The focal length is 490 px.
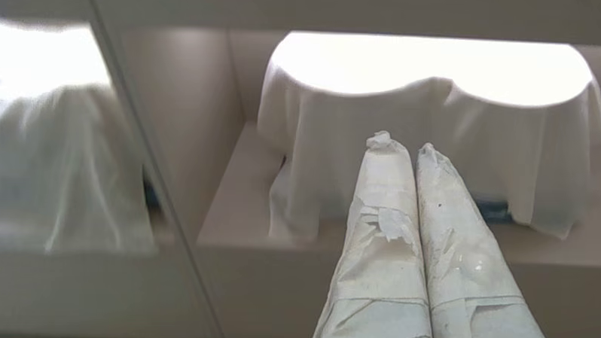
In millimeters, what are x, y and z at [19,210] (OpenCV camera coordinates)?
(-480, 74, 920)

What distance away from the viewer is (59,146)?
2.844 ft

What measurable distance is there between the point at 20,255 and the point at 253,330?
1.470 feet

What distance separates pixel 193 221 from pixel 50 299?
0.416 metres

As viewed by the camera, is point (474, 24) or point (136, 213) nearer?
point (474, 24)

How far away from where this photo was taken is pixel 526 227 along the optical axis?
81.4 centimetres

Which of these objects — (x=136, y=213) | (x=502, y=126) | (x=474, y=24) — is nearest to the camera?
(x=474, y=24)

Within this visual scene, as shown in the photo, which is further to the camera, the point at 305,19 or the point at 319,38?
the point at 319,38

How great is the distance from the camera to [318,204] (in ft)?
2.772

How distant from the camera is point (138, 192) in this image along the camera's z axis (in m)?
0.890

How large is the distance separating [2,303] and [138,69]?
0.712 meters

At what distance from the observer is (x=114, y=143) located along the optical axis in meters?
0.857

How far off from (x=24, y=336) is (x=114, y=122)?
2.155ft

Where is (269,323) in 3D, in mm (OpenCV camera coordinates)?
(-60, 315, 1005)

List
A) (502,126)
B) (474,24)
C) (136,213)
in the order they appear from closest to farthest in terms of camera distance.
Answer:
(474,24) < (502,126) < (136,213)

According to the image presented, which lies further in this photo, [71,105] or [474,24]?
[71,105]

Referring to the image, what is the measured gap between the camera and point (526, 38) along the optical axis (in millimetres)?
515

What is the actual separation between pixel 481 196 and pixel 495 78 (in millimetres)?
199

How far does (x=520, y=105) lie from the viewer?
674mm

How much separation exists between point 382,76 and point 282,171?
10.12 inches

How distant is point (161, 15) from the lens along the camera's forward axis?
581mm

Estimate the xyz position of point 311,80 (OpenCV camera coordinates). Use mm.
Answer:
(19, -135, 761)

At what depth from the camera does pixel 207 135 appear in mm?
900
